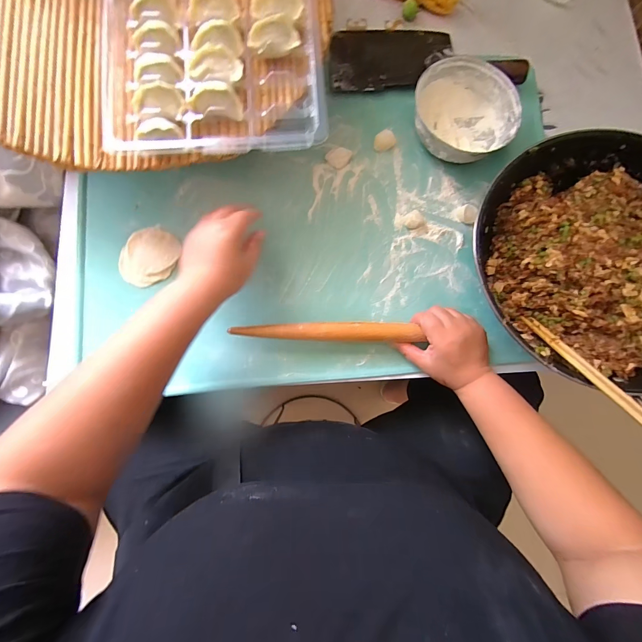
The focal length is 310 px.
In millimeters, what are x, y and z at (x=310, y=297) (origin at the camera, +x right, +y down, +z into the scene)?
(-14, -32, 424)

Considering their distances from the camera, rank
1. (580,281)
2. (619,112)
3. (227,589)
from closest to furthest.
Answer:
(227,589), (580,281), (619,112)

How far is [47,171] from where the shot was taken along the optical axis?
0.431 m

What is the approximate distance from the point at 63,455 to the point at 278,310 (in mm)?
258

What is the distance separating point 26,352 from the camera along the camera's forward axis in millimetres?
494

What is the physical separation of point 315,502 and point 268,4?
18.29 inches

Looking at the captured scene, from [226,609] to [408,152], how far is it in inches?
21.22

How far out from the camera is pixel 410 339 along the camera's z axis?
39.9cm

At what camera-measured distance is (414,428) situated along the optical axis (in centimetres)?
44.7

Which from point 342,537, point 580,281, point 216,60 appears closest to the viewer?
point 342,537

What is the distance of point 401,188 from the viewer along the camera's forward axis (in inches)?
18.04

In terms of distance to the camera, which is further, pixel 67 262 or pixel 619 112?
pixel 619 112

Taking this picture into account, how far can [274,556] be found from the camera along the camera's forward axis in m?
0.183

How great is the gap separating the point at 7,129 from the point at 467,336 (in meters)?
0.538

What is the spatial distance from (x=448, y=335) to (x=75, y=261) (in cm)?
48.9

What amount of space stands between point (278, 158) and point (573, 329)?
0.456 meters

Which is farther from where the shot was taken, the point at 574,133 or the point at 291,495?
the point at 574,133

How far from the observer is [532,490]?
0.318 metres

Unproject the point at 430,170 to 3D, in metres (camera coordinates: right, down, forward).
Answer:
(0.165, -0.226, 0.467)

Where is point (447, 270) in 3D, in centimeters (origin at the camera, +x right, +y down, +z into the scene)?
(17.9, -7.2, 44.0)

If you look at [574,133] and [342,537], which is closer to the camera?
[342,537]

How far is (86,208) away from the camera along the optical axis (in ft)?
1.404

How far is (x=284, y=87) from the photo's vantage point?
337 mm
